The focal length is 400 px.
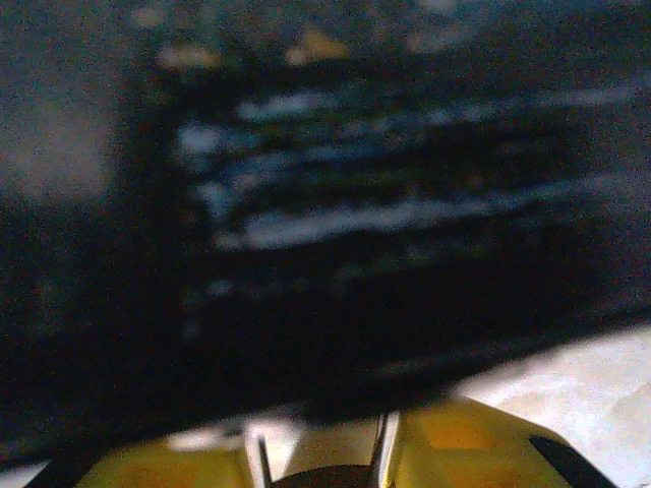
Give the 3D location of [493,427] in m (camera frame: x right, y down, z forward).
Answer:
(0.029, 0.030, 0.067)

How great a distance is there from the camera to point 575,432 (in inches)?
4.14

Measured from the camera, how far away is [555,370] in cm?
10.6

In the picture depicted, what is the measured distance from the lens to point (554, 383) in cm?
10.6

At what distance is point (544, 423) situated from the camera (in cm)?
10.5

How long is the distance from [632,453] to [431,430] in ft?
0.249

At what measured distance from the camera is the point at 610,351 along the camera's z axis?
0.109 meters

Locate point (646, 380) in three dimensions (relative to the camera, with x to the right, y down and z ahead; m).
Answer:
(0.090, 0.037, 0.109)

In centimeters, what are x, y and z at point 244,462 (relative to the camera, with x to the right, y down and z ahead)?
(-1.2, 3.6, 6.6)

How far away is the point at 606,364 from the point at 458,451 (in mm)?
76

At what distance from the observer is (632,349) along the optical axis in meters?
0.110

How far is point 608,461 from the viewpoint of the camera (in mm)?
105

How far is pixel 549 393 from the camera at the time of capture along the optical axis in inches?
4.15

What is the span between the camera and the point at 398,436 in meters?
0.067
